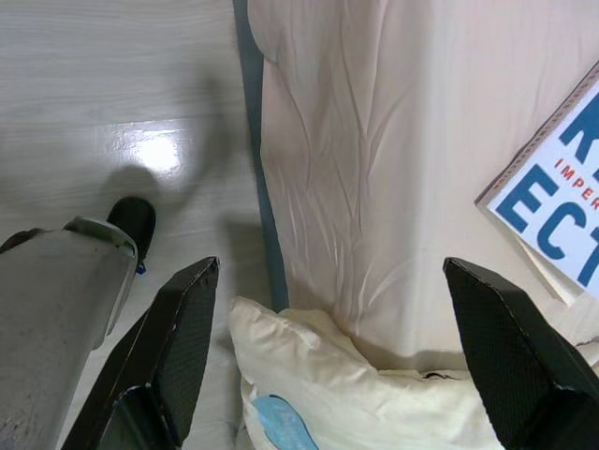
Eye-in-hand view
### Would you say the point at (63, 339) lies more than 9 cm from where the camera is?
yep

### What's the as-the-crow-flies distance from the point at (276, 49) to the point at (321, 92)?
about 8.6 cm

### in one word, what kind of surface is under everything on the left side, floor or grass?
floor

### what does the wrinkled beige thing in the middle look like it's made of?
it looks like it's made of fabric.

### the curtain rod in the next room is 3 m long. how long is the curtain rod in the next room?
the curtain rod is 3 m long.

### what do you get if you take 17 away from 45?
it's 28

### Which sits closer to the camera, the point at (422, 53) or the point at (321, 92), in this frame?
the point at (422, 53)

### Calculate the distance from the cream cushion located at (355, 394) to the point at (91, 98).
about 54.8 cm

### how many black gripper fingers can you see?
two of them

